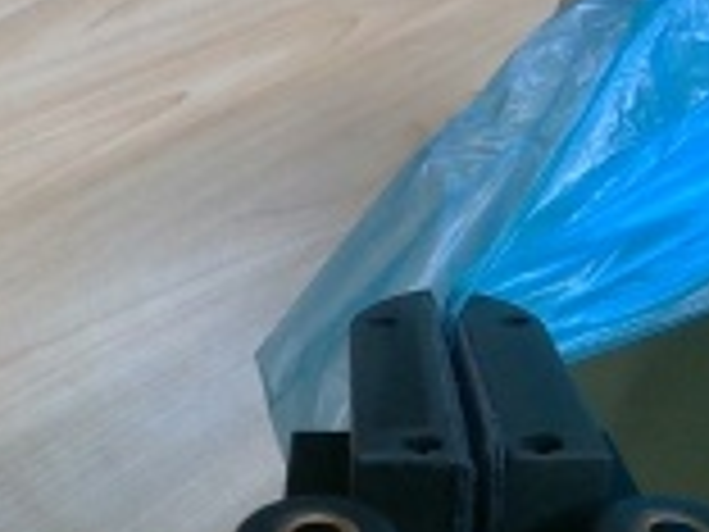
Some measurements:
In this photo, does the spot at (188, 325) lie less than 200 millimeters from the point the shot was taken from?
no
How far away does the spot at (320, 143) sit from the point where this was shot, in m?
approximately 0.379 meters
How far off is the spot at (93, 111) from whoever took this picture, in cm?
approximately 35.8 centimeters
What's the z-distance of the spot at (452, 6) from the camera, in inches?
approximately 18.2 inches
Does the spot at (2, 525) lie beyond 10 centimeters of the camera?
yes
